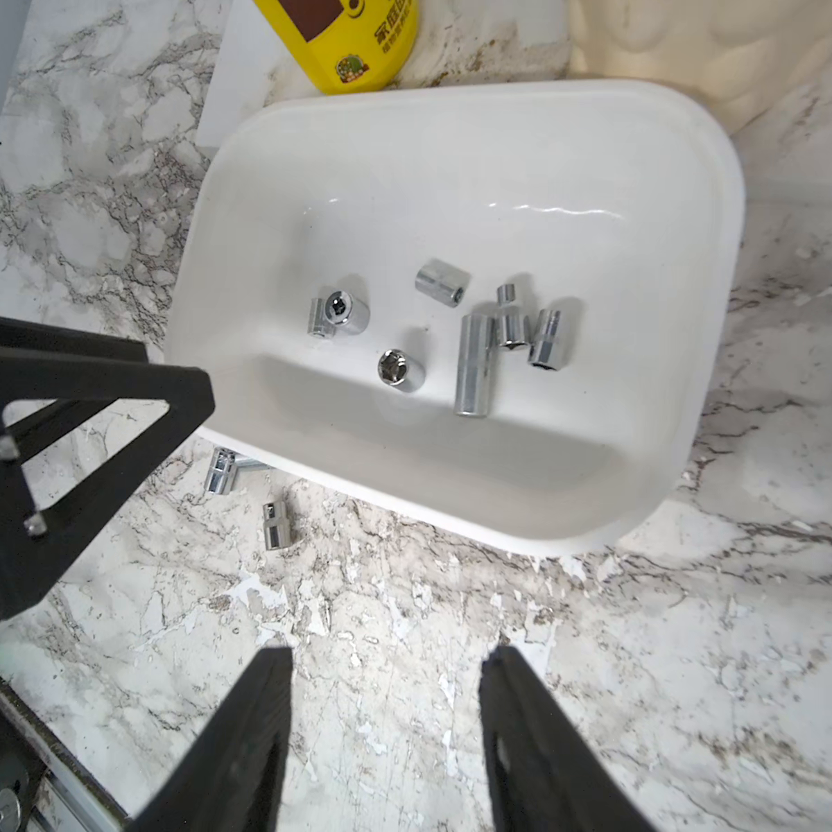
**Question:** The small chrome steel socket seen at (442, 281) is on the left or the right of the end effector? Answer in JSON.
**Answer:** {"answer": "right"}

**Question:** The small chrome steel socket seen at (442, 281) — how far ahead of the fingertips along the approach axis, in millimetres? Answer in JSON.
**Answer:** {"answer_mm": 195}

